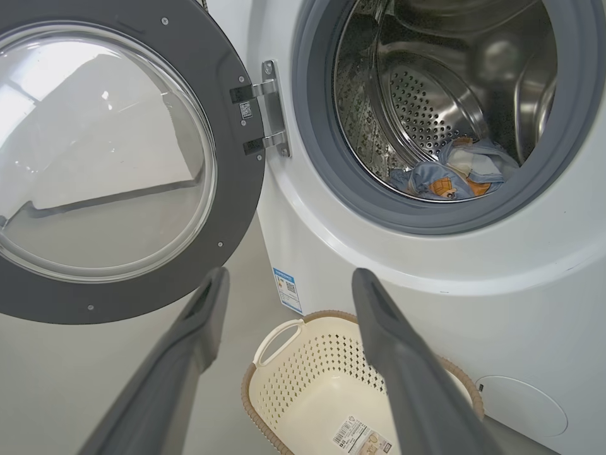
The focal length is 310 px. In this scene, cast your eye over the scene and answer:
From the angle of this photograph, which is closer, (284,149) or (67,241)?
(67,241)

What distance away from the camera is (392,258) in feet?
1.484

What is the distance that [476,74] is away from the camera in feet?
1.853

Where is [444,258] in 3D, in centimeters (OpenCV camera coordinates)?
(17.6, 4.0, 39.9)

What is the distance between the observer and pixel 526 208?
0.311m

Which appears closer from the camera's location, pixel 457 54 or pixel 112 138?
pixel 112 138

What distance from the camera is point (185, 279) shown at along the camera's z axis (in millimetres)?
461

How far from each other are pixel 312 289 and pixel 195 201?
0.291 metres

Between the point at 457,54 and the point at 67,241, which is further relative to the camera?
the point at 457,54

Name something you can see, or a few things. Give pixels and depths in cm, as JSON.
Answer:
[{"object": "cream basket", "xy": [287, 386], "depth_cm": 50.8}]

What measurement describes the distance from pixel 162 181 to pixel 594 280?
1.539ft

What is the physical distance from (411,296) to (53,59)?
0.507 meters

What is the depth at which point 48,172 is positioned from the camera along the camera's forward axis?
317 millimetres

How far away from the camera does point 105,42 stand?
0.309 meters

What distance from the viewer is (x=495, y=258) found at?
1.158ft

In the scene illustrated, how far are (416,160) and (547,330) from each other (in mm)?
422

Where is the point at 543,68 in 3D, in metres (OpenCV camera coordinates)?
(0.377, -0.250, 0.496)

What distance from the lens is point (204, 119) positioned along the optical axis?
1.283 feet
